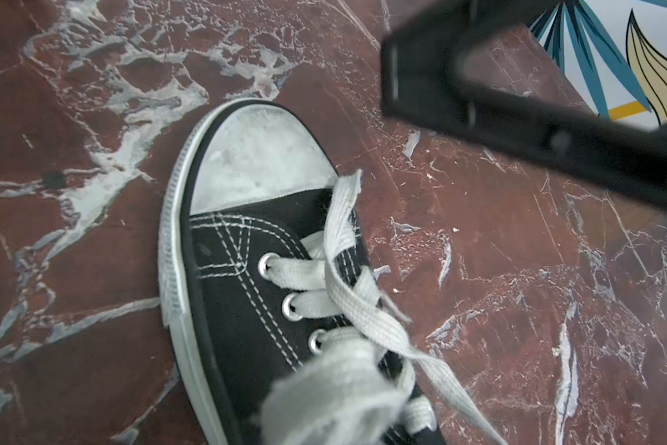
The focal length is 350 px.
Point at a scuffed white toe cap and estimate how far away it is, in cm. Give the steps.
Position in the image: (263, 161)
Edges: (244, 106), (264, 200)
Size in pixels = √((264 − 244)² + (200 − 106)²) = 96 px
True size ≈ 4.2 cm
Distance from the camera = focal length × true size / size in pixels = 350 × 4.2 / 96 = 15.3 cm
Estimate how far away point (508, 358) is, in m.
0.214
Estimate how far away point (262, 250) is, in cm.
13.2
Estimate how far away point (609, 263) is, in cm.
31.4
